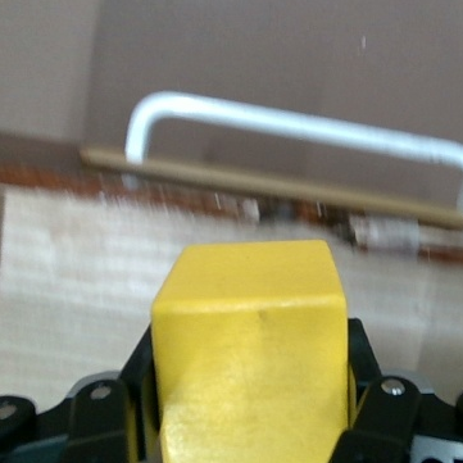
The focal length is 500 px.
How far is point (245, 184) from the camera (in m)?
0.224
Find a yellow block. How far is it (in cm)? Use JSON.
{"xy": [250, 337], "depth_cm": 12.9}
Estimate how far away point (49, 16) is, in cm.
34.3
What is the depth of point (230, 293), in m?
0.134
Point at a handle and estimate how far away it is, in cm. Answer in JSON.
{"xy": [309, 127], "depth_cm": 22.3}
